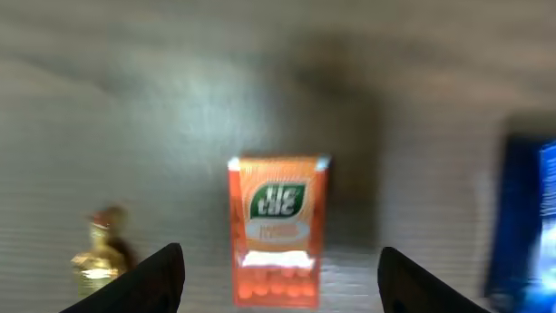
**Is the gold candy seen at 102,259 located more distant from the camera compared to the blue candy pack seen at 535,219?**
Yes

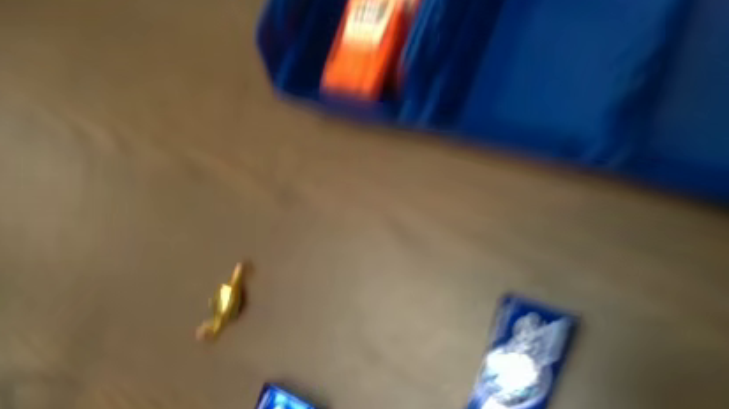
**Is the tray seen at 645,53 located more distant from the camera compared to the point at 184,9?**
No

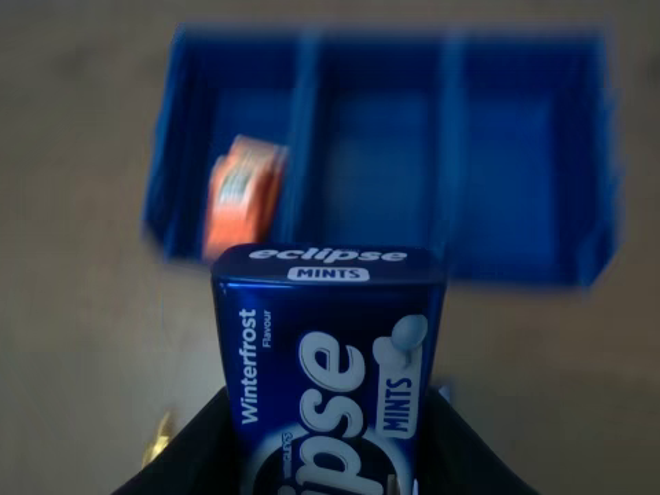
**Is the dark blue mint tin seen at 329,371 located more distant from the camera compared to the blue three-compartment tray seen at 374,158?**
No

